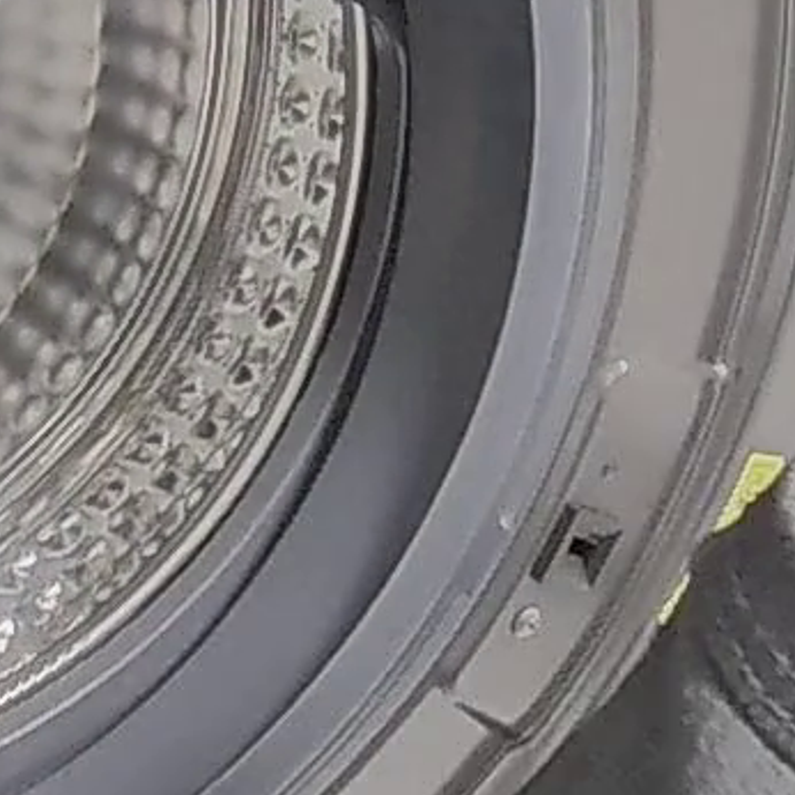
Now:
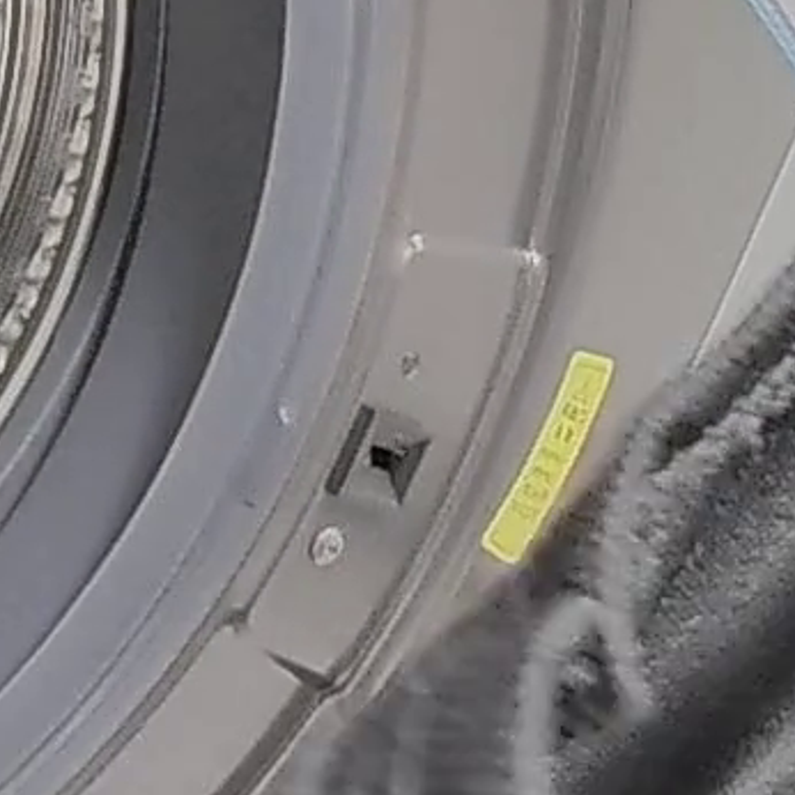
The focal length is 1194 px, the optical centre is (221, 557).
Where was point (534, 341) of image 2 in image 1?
[714, 445]
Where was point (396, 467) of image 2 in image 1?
[590, 555]
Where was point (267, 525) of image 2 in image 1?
[480, 604]
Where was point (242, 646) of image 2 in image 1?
[447, 703]
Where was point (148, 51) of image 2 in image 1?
[386, 183]
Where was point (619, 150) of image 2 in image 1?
out of view
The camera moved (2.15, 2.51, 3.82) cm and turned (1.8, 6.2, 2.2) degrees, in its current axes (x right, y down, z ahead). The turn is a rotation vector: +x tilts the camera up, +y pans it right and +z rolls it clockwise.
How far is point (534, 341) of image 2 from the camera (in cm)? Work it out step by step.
In image 1: (714, 445)
Lens distortion: too large to triangulate
Depth by eye: about 26.5 cm
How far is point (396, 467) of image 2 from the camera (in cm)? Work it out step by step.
In image 1: (590, 555)
Lens distortion: too large to triangulate
Depth by eye: about 26.1 cm
